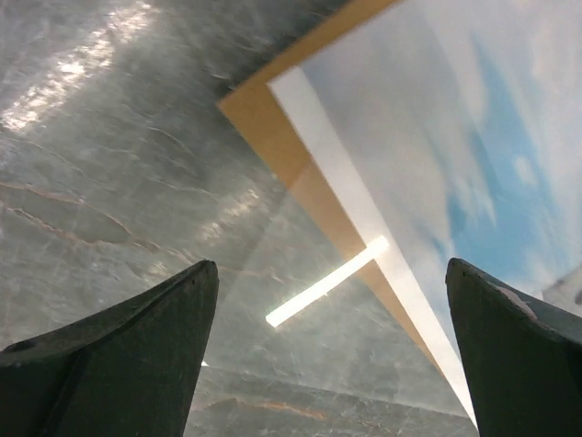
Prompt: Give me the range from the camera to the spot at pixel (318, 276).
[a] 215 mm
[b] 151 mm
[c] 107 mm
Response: [a]

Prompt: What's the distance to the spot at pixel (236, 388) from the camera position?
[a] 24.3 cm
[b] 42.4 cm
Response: [a]

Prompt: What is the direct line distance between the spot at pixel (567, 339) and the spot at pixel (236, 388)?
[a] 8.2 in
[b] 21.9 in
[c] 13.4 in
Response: [a]

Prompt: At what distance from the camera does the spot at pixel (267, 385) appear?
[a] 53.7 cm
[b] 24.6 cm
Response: [b]

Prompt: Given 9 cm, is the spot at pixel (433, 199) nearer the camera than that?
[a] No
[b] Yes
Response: [a]

